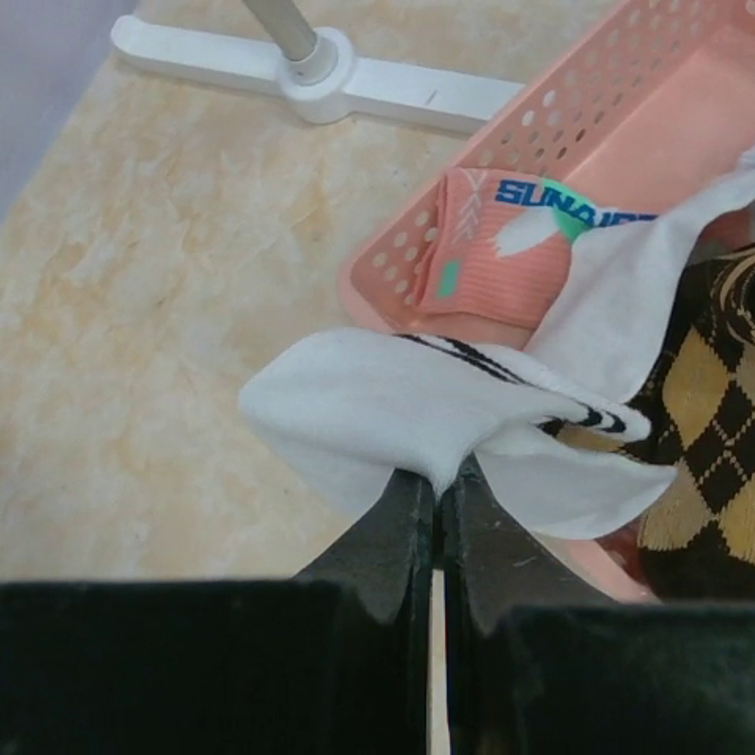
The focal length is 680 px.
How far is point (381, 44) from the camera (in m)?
0.471
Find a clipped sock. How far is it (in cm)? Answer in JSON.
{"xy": [515, 219], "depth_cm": 35.8}
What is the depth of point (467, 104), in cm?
41.6
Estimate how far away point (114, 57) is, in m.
0.541
